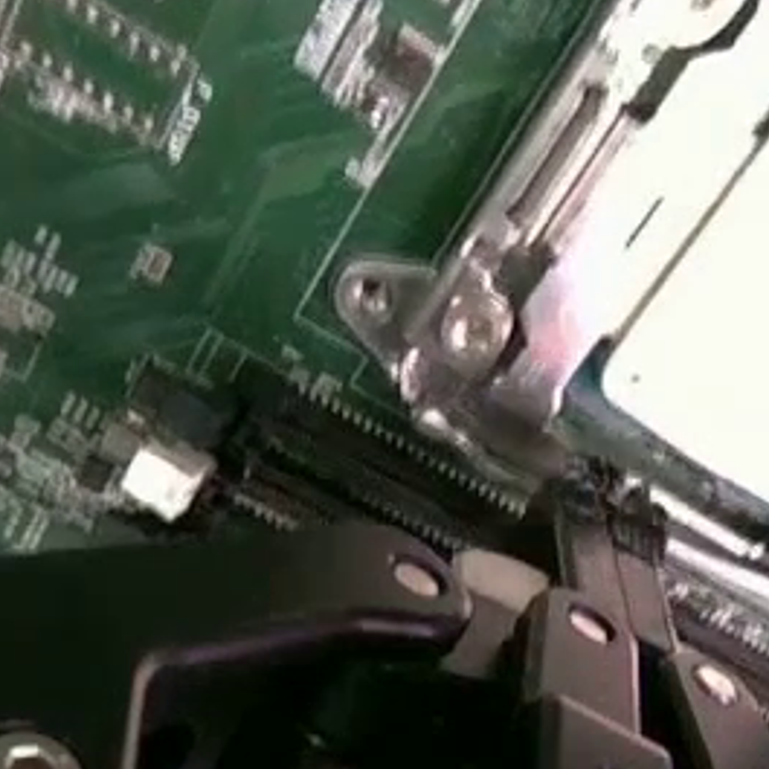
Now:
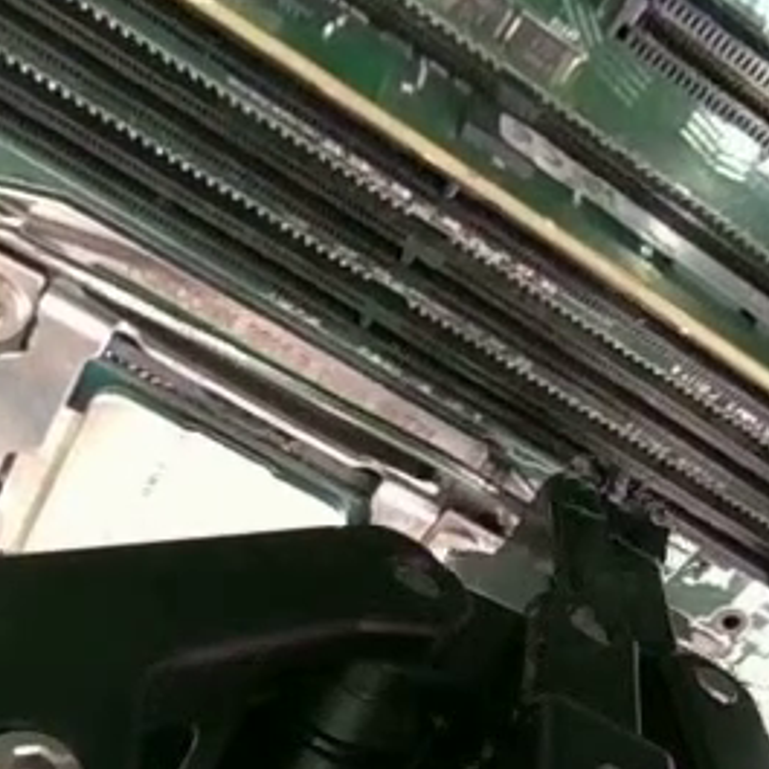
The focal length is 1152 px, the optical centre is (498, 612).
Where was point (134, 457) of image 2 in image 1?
out of view
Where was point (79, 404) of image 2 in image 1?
[764, 131]
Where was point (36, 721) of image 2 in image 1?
on the gripper
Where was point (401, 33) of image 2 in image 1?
out of view
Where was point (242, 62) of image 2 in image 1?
out of view
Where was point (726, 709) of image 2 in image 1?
on the gripper
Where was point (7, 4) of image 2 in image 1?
out of view
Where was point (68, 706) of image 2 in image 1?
on the gripper
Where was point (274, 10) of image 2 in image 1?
out of view
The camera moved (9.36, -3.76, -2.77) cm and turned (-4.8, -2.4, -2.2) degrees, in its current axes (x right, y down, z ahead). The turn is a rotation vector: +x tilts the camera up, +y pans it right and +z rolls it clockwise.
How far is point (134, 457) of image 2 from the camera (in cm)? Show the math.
Same point in image 1: out of view, so can't triangulate
Estimated depth ≈ 15.6 cm
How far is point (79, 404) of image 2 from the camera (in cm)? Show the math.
Same point in image 1: (764, 131)
Lens distortion: small
Without the rotation = (764, 131) rotated by (4.8, 2.4, 2.2) degrees = (848, 19)
Parallax in x = 848 − 79 = 769 px
Pixels from centre = 848 − 498 = 350 px
Depth = (focal length × move right − pixels from centre × move ahead) / parallax = (1152 × 9.36 − 350 × (-2.77)) / 769 = (10782.72 − (-969.5)) / 769 = 11752.22 / 769 = 15.3 cm
